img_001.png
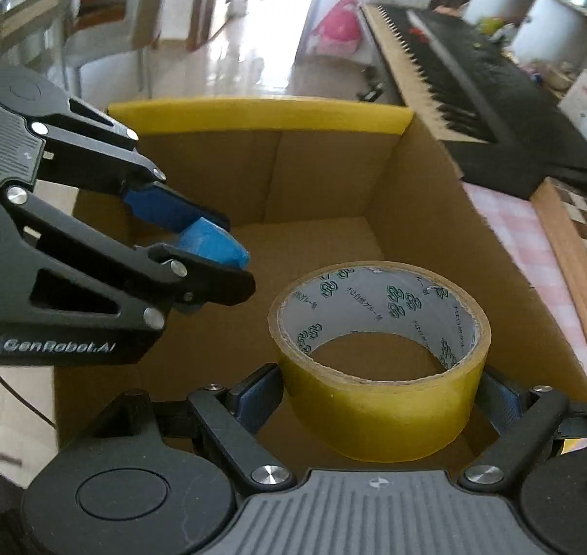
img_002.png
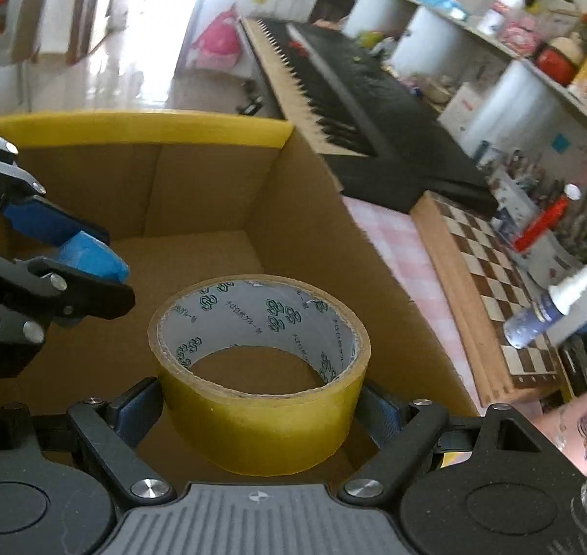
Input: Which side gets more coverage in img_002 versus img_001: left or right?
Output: Right
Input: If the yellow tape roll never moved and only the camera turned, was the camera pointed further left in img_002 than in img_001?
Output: No
